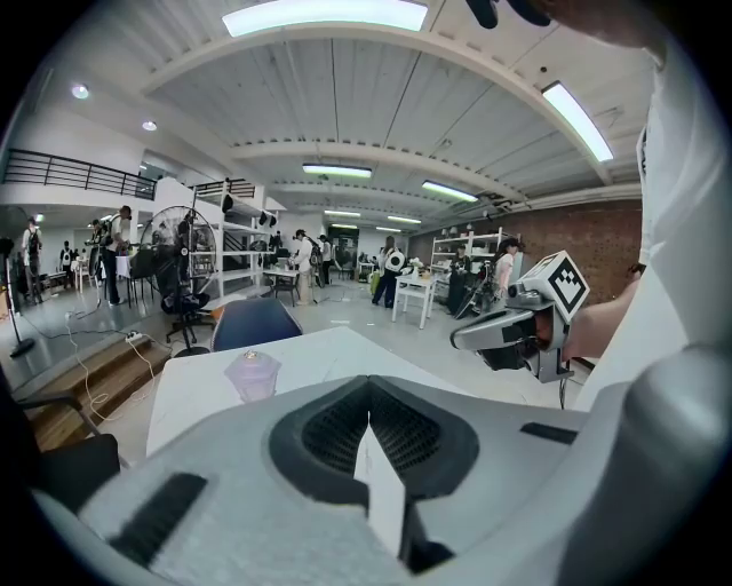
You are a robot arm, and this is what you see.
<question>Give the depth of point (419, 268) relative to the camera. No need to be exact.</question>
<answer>It's 118 inches away.</answer>
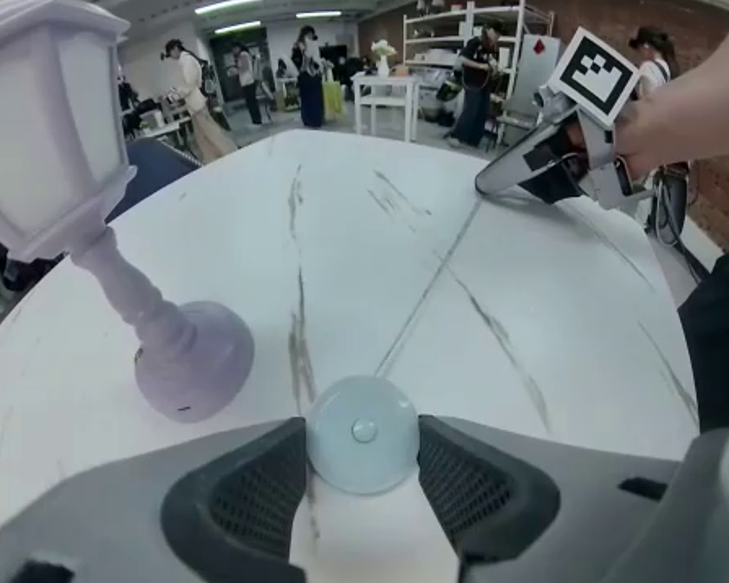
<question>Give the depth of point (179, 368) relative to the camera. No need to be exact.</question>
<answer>It's 4 inches away.</answer>
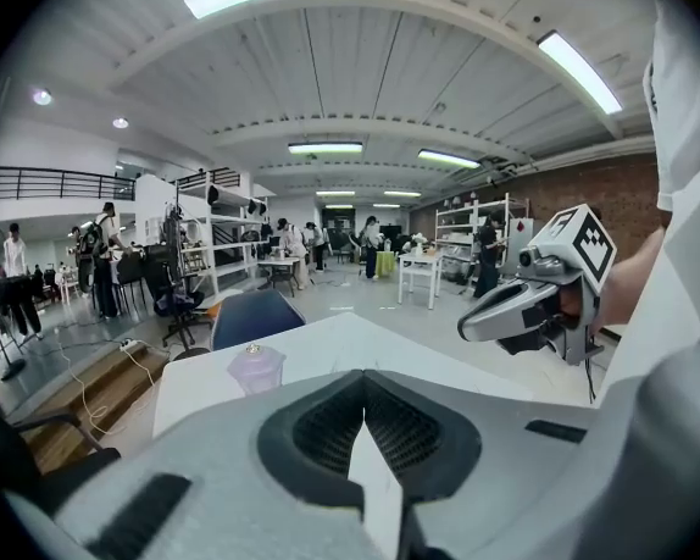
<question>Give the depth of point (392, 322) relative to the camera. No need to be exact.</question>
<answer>It's 91 inches away.</answer>
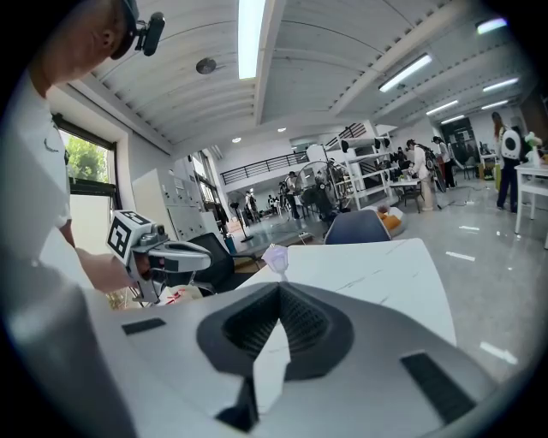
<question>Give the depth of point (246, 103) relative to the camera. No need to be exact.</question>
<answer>It's 72 inches away.</answer>
